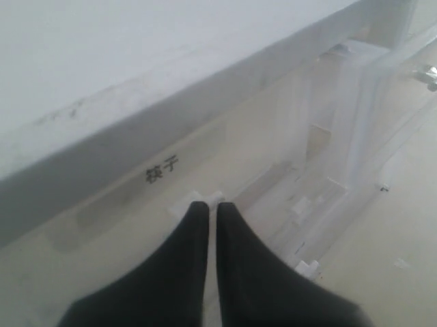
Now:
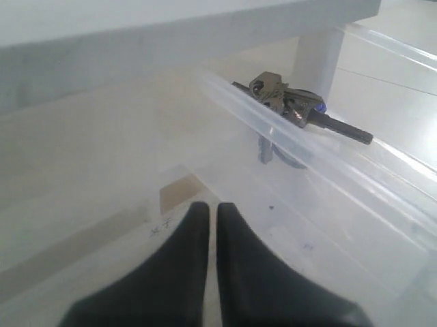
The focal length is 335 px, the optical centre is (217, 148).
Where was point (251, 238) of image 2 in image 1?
on the gripper
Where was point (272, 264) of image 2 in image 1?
on the gripper
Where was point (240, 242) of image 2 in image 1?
on the gripper
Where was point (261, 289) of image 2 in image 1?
on the gripper
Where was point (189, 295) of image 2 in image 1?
on the gripper
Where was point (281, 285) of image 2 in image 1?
on the gripper
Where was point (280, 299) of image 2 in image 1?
on the gripper
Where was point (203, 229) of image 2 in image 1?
on the gripper
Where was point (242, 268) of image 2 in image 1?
on the gripper
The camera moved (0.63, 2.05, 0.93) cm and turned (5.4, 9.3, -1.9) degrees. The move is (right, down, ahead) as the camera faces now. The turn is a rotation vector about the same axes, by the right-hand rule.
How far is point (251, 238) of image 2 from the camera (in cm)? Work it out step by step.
Same point in image 1: it moves with the camera, so can't triangulate
Estimated depth ≈ 8.7 cm
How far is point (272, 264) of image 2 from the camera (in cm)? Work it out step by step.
Same point in image 1: it moves with the camera, so can't triangulate
Estimated depth ≈ 7.3 cm
